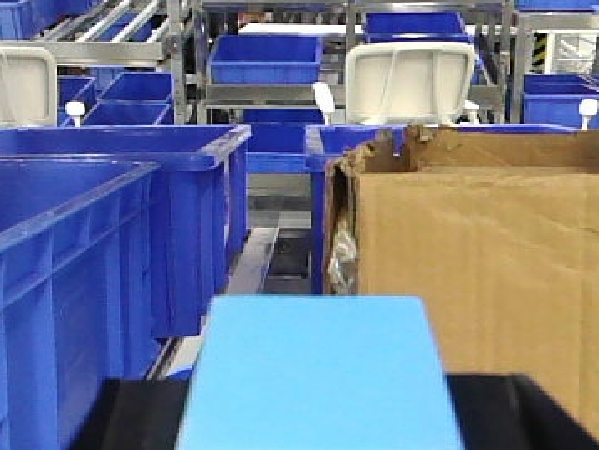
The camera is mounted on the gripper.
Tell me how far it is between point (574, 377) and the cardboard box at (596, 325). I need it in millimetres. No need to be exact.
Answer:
about 27 mm
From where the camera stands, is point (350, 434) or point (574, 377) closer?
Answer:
point (350, 434)
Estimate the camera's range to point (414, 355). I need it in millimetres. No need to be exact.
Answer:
about 102 mm
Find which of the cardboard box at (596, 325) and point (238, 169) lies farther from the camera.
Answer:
point (238, 169)
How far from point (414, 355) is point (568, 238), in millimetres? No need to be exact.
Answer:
about 303 mm
